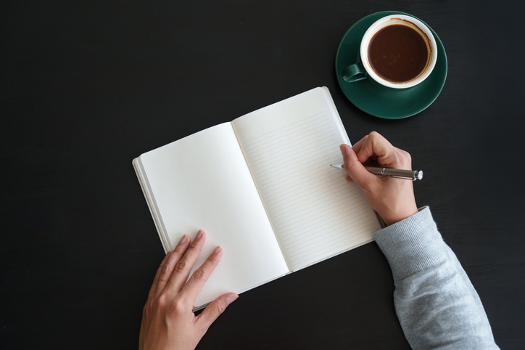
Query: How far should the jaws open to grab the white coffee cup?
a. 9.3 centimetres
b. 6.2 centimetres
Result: a.
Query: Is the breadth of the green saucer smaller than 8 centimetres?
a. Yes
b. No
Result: b.
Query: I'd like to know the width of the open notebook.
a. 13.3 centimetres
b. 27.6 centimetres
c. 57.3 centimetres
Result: b.
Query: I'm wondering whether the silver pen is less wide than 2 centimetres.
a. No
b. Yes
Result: b.
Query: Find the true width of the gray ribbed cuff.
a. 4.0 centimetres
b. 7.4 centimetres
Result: b.
